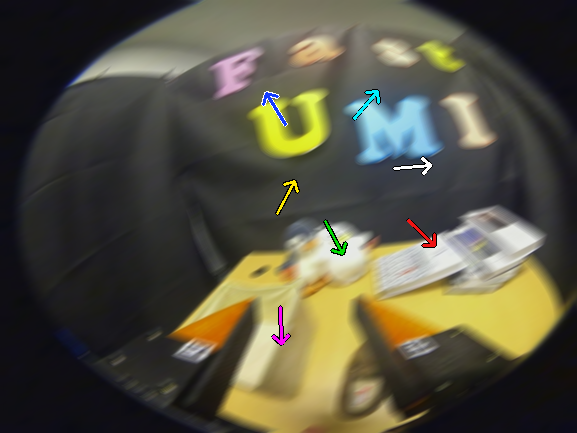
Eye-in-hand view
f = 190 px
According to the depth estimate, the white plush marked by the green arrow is 49.4 cm from the camera.
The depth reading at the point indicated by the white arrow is 57.1 cm.
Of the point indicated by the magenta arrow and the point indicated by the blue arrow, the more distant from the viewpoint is the point indicated by the blue arrow.
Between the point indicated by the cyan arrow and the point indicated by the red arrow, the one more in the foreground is the point indicated by the red arrow.
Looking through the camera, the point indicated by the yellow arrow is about 75.6 cm away.
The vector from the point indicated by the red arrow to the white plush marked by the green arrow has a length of 28.1 cm.
